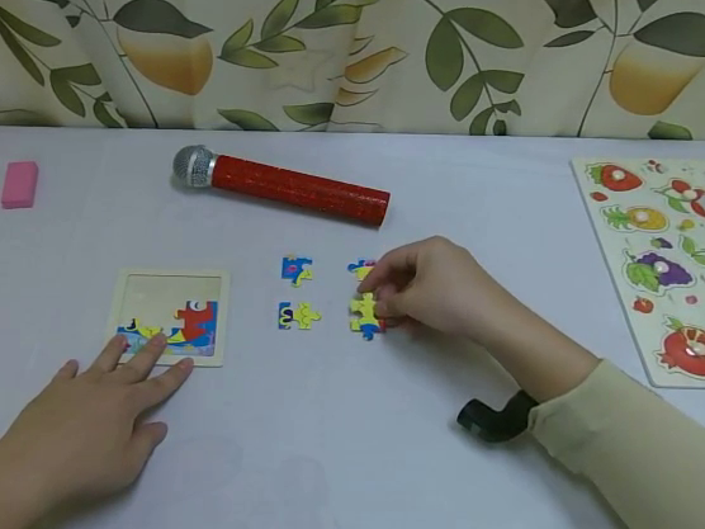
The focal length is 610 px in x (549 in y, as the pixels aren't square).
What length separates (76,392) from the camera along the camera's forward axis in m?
0.427

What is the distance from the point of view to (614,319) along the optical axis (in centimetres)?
60.9

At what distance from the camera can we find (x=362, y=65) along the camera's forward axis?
0.625 meters

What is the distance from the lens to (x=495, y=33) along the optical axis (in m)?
0.608

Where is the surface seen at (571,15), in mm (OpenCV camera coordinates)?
(210, -267, 606)

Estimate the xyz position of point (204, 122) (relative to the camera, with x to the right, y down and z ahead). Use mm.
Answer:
(-173, -184, 685)

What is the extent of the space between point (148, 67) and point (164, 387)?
0.375 meters

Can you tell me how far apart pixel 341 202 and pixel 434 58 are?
0.191m

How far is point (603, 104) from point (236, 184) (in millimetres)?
428

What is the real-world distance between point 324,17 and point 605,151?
37.7cm

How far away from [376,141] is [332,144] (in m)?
0.054

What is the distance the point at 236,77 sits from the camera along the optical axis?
62.9 centimetres

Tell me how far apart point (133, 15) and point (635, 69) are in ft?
1.714

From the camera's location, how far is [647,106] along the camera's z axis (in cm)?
71.2

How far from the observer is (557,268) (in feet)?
2.098

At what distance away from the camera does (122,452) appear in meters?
0.422

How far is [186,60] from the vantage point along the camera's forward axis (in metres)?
0.595

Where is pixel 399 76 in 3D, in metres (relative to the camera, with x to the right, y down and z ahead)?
(0.049, -0.226, 0.660)
